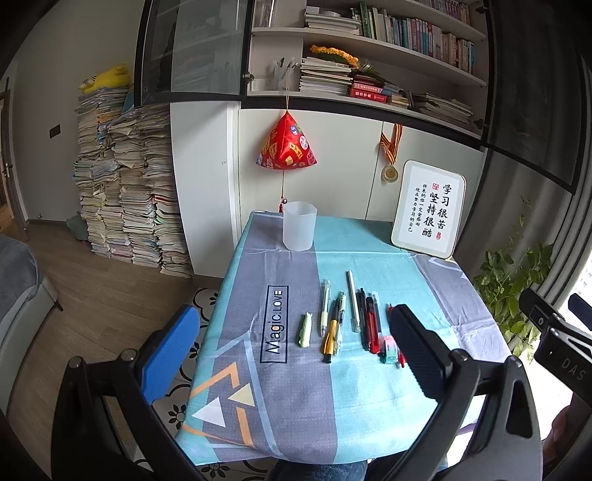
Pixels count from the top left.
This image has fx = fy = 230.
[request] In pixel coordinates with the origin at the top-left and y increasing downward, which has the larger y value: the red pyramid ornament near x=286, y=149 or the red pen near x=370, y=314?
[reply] the red pen
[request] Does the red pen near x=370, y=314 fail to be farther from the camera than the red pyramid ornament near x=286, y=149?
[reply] yes
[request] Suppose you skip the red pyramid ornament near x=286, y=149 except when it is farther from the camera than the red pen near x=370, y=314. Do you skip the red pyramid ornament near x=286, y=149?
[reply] no
